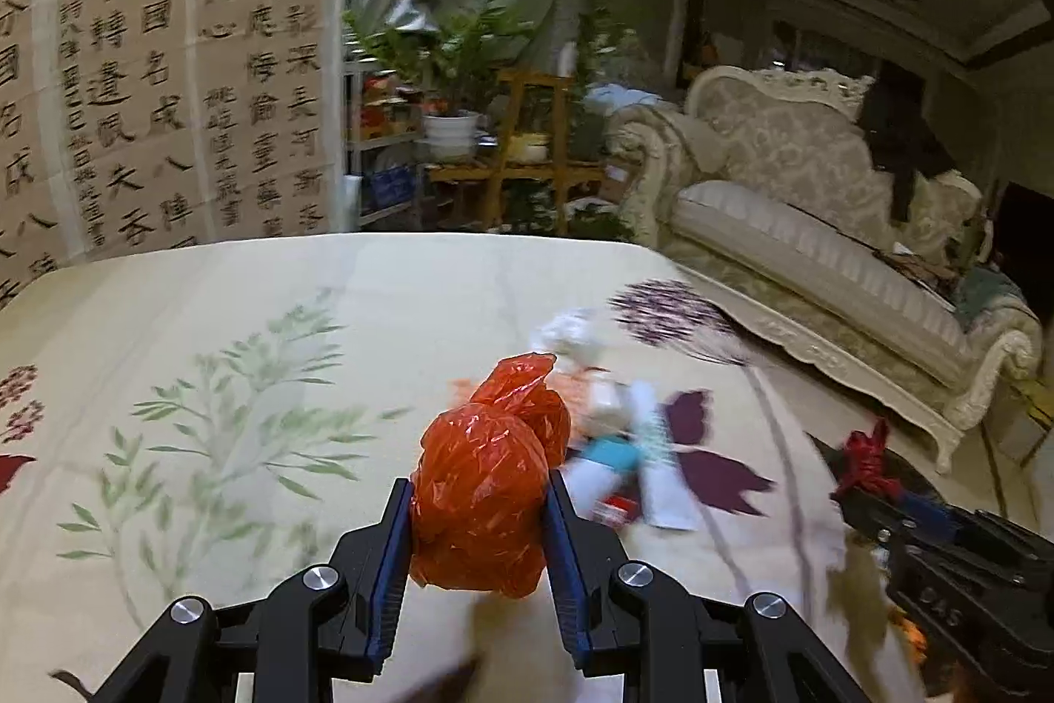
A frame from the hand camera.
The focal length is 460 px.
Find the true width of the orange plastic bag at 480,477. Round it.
about 0.03 m
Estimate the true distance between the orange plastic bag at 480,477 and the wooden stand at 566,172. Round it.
about 1.27 m
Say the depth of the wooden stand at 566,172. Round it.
about 1.19 m
